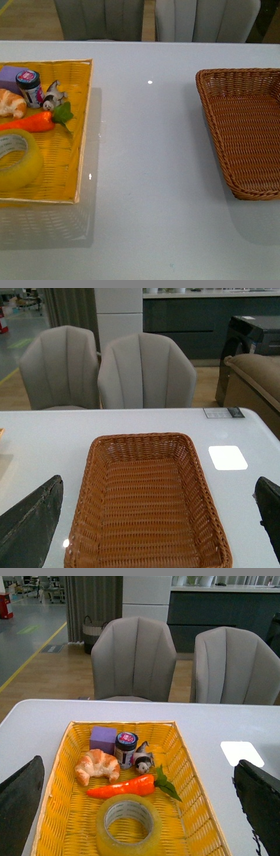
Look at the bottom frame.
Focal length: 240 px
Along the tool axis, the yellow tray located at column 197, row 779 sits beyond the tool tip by 25.4 centimetres.
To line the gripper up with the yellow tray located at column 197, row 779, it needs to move 14.7 centimetres to the right.
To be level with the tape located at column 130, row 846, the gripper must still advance 13.0 centimetres.
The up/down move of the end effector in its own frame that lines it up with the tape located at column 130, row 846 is 27.4 centimetres down.
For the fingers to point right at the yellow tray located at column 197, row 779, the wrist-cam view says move down.
